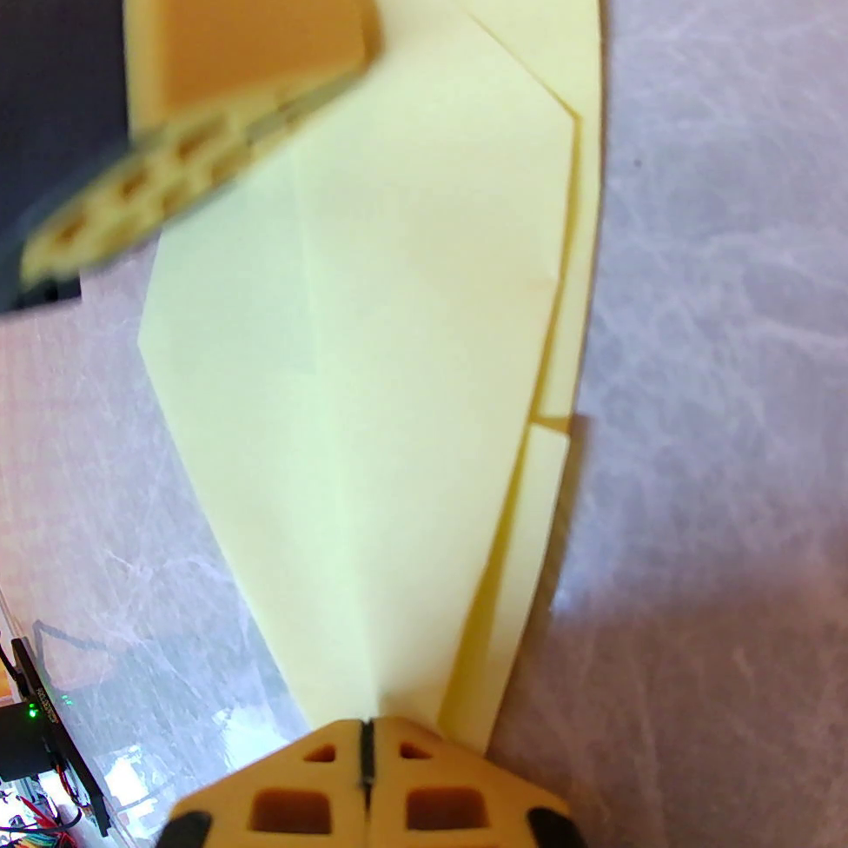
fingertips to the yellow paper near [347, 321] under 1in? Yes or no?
No.

